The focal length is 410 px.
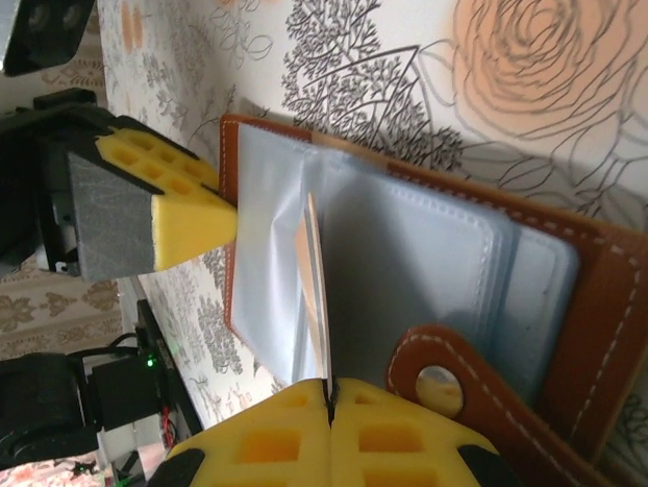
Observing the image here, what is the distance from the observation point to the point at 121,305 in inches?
25.66

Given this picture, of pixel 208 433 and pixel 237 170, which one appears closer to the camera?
pixel 208 433

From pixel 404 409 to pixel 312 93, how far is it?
0.10 metres

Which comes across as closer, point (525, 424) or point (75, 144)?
point (525, 424)

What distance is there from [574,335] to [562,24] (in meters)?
0.05

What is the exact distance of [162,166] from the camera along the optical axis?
0.554ft

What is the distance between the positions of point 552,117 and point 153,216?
13.5 centimetres

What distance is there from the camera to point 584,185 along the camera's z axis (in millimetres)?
68

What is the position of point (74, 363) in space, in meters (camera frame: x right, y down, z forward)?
(-0.230, 0.110, 0.372)

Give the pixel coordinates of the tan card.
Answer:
(320,297)

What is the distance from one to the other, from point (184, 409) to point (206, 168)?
0.25 metres

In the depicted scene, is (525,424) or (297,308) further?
(297,308)

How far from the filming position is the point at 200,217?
16.6 centimetres

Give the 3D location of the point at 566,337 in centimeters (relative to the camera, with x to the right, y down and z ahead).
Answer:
(4.0, 1.6, 6.7)

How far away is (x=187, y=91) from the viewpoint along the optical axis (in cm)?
23.2

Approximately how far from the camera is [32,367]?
1.132 ft

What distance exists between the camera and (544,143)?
73 mm

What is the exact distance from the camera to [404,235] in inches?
3.64
